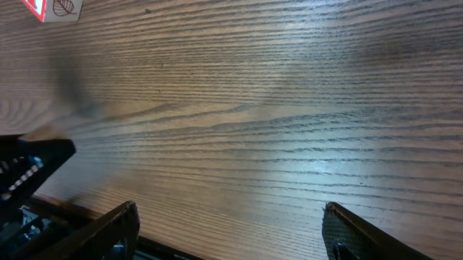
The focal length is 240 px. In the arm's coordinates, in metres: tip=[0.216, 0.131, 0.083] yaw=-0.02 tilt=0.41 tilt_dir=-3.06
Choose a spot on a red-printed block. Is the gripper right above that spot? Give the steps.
Red-printed block: at (66, 14)
Where the gripper would land: (280, 124)
Error right in the image: about -0.190 m
Error up in the image: about 0.071 m
Image right, in the arm's axes = (cos(yaw), sin(yaw)) = (cos(-0.02), sin(-0.02)) = (1.000, -0.020)
Image up, in the arm's axes = (-sin(yaw), cos(yaw)) = (0.020, 1.000)
Move = error right * image right + error up * image up = -0.190 * (1.000, -0.020) + 0.071 * (0.020, 1.000) = (-0.189, 0.075) m
Goal = tip + move = (0.216, 0.131) + (-0.189, 0.075) = (0.027, 0.206) m
Distance to move = sqrt((-0.189)^2 + 0.075^2) = 0.203 m
Lined up (within 0.02 m)? 0.203 >= 0.02, so no
